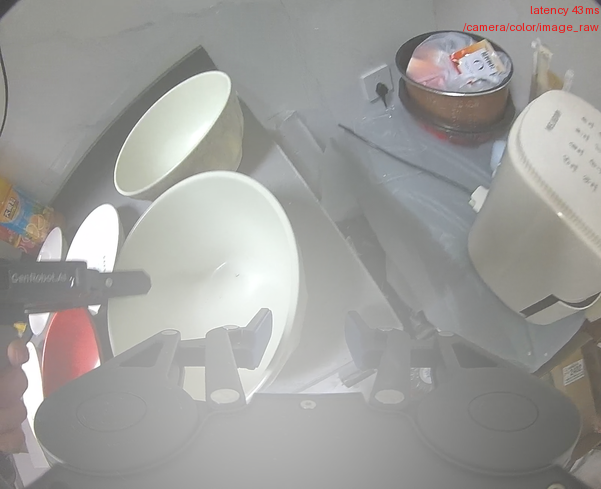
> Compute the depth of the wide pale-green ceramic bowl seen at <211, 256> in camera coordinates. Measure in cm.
18.2
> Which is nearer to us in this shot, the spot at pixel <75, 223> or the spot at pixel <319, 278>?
spot at pixel <319, 278>
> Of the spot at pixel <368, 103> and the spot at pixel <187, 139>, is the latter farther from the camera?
No.
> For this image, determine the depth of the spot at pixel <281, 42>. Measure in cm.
41.8
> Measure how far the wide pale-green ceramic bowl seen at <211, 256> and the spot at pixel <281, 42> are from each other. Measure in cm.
45.9
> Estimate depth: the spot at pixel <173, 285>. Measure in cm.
17.4
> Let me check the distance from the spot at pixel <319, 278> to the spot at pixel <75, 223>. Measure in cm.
41.4
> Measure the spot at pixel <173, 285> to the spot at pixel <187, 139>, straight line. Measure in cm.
17.7
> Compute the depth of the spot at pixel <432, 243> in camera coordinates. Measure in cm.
40.6
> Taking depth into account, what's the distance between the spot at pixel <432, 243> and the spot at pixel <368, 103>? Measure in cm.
42.8
